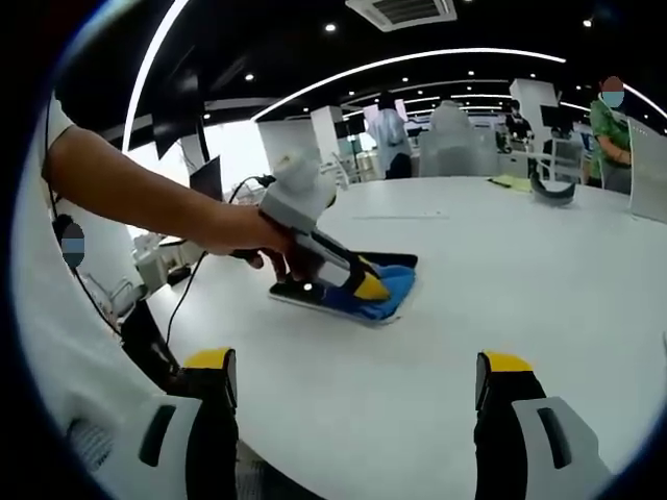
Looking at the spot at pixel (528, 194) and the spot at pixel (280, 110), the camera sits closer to the spot at pixel (528, 194).
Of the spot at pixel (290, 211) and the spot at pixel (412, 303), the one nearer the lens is the spot at pixel (290, 211).
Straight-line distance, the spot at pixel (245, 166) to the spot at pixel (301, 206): 206.5 in.
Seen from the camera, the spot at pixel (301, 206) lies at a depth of 8.4 in.
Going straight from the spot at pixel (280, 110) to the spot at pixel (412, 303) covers 248.0 in.
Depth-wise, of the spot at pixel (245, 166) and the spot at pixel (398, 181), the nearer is the spot at pixel (398, 181).
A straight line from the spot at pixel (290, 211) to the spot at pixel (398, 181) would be 37.4 in long.
